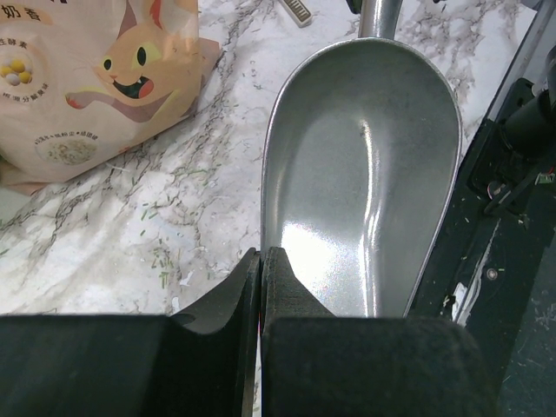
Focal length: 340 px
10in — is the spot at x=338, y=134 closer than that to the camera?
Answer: yes
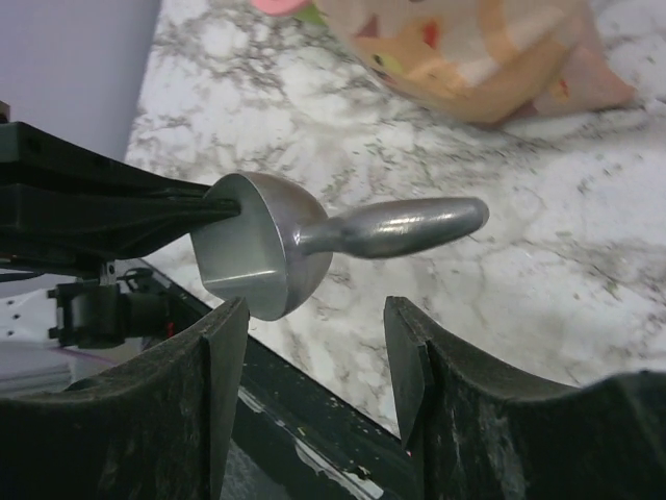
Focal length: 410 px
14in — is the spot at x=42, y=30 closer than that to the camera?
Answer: no
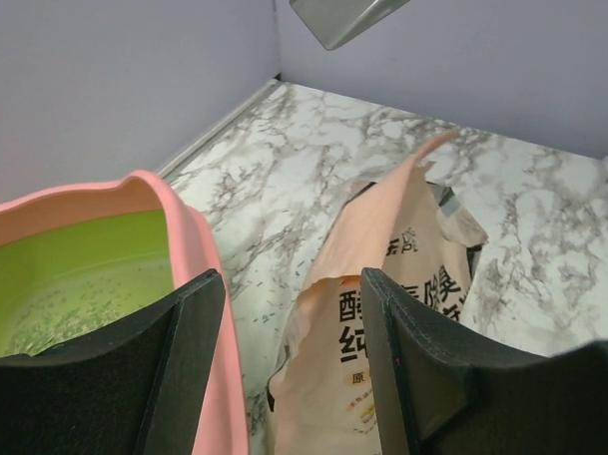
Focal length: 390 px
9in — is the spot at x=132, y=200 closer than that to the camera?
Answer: no
